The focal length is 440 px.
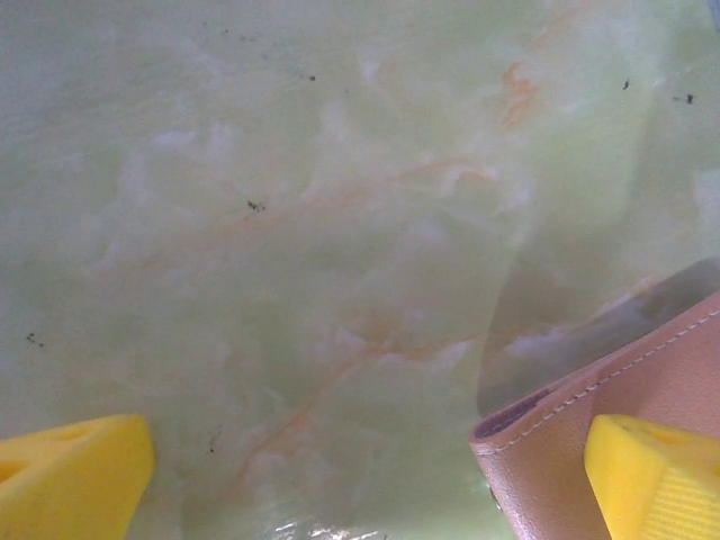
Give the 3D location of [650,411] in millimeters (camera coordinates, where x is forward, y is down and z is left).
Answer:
(97, 31, -64)

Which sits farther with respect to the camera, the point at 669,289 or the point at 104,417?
the point at 669,289

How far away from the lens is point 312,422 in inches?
3.85

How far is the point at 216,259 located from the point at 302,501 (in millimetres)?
57

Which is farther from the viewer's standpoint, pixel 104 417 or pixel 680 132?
pixel 680 132

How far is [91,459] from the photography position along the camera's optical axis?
0.076 meters

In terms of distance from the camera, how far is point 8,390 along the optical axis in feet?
0.296

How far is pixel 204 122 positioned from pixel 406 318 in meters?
0.061

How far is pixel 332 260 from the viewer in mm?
97

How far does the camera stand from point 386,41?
9.8cm

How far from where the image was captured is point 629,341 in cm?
10.6

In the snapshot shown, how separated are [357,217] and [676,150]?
8.0 cm

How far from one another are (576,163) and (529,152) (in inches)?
0.48

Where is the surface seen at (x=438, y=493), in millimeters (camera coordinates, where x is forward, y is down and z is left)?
(101, 52, -18)

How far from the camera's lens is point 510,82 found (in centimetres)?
10.1

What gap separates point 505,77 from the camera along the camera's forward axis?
0.332 ft

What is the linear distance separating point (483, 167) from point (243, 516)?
0.311 ft

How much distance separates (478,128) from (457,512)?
89 mm

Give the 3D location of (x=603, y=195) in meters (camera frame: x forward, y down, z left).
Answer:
(0.105, -0.018, -0.058)

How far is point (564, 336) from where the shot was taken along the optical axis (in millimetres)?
104
